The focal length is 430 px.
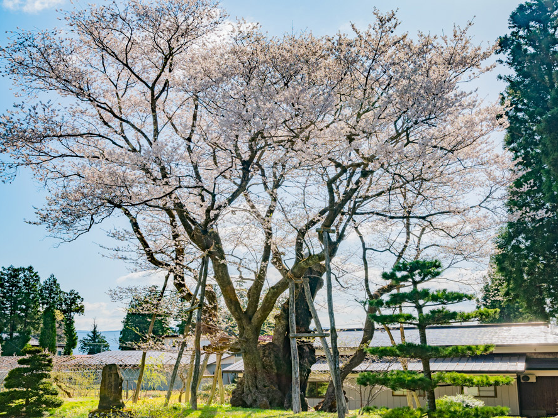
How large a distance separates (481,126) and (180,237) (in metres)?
7.34

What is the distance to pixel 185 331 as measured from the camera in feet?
37.4

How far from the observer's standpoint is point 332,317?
286 inches

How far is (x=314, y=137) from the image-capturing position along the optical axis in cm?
860

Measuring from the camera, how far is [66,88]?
9349 millimetres

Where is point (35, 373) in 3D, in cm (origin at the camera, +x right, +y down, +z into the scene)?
(-551, 373, 986)

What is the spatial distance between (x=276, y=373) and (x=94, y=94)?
7.96m

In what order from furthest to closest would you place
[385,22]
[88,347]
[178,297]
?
[88,347], [178,297], [385,22]

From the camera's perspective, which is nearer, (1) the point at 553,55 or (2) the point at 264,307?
(2) the point at 264,307

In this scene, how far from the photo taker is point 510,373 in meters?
12.7

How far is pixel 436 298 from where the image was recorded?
6415mm

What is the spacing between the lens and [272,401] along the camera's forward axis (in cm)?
1042

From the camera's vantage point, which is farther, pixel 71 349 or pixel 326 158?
pixel 71 349

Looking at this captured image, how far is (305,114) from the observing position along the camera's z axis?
808 cm

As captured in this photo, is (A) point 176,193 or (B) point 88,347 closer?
(A) point 176,193

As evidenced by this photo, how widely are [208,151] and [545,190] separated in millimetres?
9577

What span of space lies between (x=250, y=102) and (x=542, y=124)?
9185 mm

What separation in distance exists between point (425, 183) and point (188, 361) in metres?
10.7

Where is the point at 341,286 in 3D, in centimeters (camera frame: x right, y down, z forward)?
(159, 198, 1107)

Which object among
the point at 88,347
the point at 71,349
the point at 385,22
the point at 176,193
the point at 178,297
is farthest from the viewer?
the point at 88,347

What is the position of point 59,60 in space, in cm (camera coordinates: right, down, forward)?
(-454, -308, 902)

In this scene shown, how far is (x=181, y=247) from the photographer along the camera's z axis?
448 inches

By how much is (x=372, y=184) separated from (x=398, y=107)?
6.05 ft
